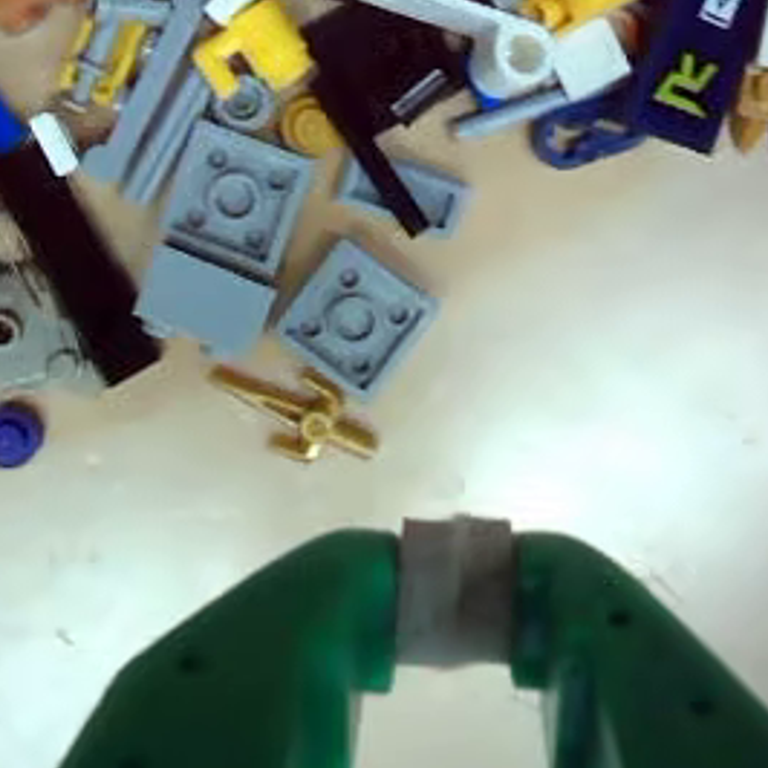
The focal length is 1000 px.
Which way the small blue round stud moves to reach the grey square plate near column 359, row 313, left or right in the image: right.
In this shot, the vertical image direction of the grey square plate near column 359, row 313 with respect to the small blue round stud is up.
